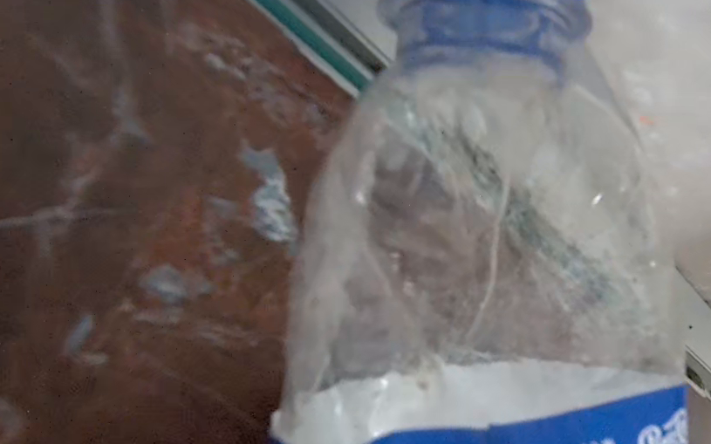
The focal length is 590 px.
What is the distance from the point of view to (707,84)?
12.1 cm

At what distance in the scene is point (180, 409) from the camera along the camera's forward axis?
0.087 metres

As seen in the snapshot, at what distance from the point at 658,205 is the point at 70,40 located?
154 mm

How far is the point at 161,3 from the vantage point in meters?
0.087

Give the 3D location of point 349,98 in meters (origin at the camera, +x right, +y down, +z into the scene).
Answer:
(0.000, -0.018, 0.101)

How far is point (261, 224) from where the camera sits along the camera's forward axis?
0.093 m

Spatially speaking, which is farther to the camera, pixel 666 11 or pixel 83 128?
pixel 666 11

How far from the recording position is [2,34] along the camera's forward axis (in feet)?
0.258

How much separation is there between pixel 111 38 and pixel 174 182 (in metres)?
0.017

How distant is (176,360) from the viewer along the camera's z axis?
0.087 metres

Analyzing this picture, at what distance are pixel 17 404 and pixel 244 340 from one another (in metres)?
0.027

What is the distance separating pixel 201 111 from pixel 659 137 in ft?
0.370

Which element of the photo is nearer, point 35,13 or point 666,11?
point 35,13

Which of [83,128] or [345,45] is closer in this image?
[83,128]

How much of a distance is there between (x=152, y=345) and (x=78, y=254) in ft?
0.045

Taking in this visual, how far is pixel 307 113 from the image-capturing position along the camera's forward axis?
0.318ft

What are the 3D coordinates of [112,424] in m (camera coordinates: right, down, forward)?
(-0.030, 0.025, 0.082)

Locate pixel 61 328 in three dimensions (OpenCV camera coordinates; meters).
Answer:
(-0.034, 0.013, 0.080)

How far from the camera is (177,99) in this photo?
0.287ft

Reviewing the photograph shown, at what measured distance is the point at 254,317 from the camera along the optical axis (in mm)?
92
